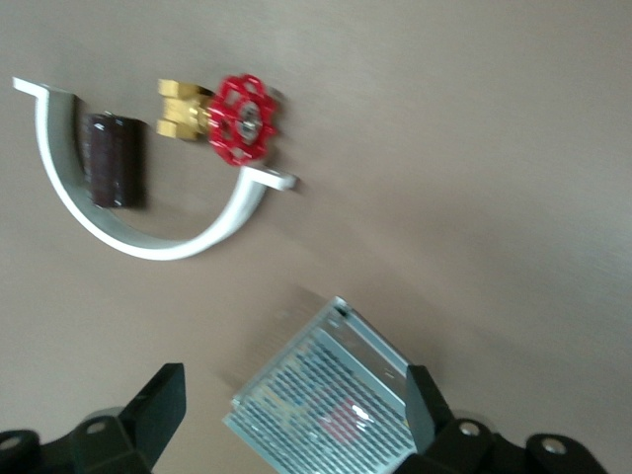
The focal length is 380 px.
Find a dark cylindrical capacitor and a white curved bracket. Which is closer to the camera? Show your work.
Dark cylindrical capacitor: pixel (115, 159), depth ≈ 25.5 cm
White curved bracket: pixel (149, 238), depth ≈ 28.5 cm
Compare the depths: 25.5 < 28.5
Closer: dark cylindrical capacitor
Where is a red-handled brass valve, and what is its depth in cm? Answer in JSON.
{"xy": [232, 118], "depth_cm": 20.6}
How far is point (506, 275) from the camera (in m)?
0.235
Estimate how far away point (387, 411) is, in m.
0.235
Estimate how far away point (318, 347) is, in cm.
23.5
